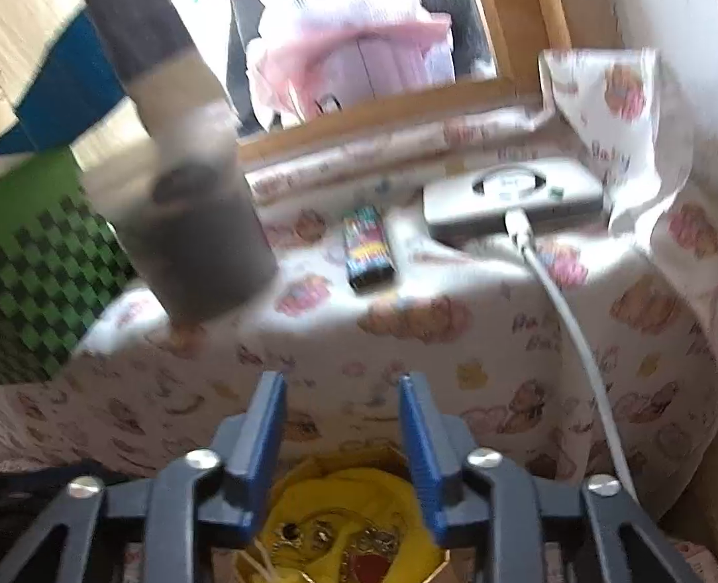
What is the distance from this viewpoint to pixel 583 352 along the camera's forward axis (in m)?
0.126

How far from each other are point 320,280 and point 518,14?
23.3 centimetres

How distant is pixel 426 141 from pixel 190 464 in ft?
0.746

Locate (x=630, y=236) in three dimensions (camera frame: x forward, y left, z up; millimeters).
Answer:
(154, -124, 24)

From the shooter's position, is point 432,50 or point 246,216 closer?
point 246,216

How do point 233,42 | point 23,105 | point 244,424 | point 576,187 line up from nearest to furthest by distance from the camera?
point 244,424
point 576,187
point 23,105
point 233,42

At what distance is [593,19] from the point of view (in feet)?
0.594

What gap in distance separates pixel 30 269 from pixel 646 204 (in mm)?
350

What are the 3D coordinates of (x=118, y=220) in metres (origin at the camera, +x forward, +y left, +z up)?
(0.182, 0.124, 0.036)

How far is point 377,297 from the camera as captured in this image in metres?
0.181

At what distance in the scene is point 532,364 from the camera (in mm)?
184

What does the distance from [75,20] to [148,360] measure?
7.69 inches

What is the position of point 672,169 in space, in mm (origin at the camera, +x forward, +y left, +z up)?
(141, -147, 55)

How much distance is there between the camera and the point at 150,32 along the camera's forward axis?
0.449 feet

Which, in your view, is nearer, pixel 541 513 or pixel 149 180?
pixel 541 513

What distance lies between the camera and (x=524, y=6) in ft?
0.715

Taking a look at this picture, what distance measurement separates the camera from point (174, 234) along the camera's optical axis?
184 mm

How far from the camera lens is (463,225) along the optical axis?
18.9 centimetres

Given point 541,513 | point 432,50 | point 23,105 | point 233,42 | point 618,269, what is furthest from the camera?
point 233,42

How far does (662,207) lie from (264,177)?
241 millimetres

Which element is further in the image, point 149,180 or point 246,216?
point 246,216

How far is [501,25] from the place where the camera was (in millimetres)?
230

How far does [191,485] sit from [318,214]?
21.3cm
